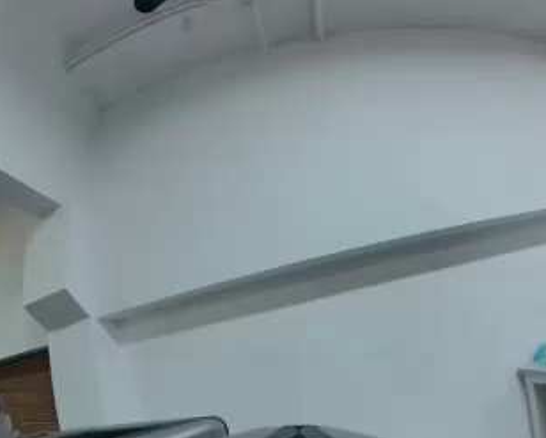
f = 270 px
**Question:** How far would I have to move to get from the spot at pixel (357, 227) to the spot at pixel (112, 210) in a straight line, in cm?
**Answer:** 145.0 centimetres.

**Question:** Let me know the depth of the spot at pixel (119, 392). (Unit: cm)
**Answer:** 111.8 centimetres.

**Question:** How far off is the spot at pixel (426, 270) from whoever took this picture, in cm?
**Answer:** 111.4 centimetres.

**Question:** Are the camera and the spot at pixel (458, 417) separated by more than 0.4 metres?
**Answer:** Yep.

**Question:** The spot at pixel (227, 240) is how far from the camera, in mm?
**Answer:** 1299 millimetres.

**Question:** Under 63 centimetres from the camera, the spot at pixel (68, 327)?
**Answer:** Nope.

